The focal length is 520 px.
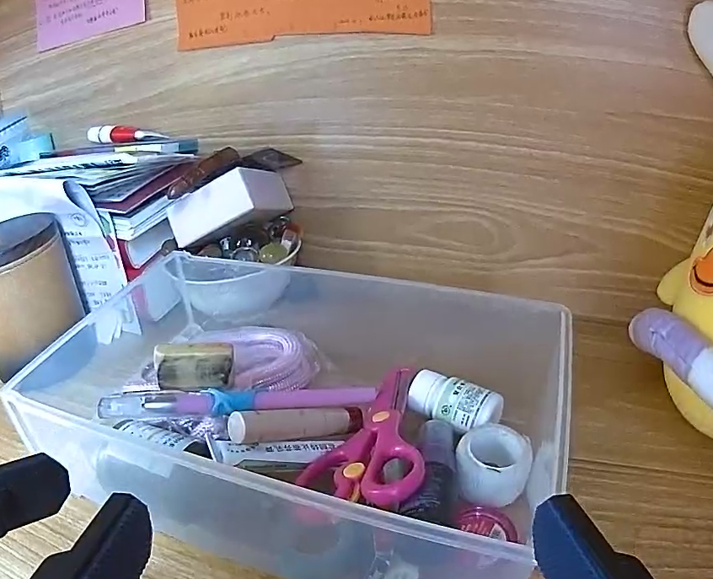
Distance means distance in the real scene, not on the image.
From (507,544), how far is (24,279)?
0.331 m

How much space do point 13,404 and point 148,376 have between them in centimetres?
8.1

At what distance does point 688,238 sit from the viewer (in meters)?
0.337

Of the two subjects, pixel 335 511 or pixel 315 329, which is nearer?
pixel 335 511

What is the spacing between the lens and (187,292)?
1.182 feet

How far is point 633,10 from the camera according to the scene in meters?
0.280

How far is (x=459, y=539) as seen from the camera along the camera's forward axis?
0.485ft

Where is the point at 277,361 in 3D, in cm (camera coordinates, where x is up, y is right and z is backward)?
(-4.3, -4.7, -30.4)

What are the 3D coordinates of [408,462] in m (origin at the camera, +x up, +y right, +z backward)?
(-0.076, 0.023, -0.222)

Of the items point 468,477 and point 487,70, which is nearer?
point 468,477

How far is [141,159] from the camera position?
1.121 feet

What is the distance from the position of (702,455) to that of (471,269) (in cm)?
22.6

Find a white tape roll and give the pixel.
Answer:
(492, 467)

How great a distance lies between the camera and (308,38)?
0.365 meters

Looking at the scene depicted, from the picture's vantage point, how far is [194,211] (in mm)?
373

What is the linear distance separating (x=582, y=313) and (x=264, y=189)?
0.268 meters

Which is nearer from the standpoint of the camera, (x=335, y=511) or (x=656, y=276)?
(x=335, y=511)

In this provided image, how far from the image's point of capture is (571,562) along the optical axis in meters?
0.084
